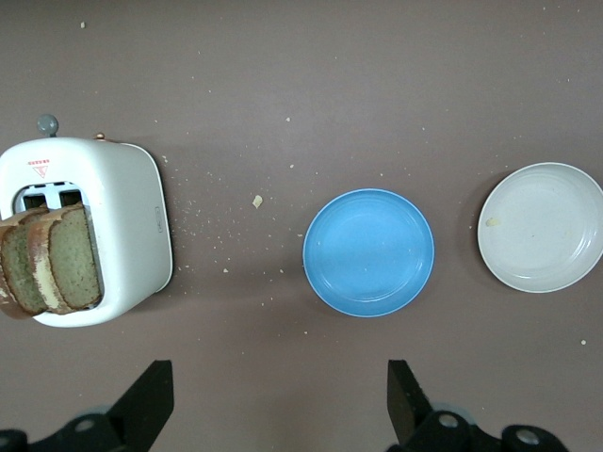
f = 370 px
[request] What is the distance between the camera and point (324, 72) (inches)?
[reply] 21.4 in
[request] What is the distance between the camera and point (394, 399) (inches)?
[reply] 5.4 in
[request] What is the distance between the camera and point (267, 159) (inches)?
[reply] 22.1 in
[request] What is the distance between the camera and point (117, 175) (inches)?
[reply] 17.2 in
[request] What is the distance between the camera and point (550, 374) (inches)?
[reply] 23.8 in
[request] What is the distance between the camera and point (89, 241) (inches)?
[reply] 16.2 in
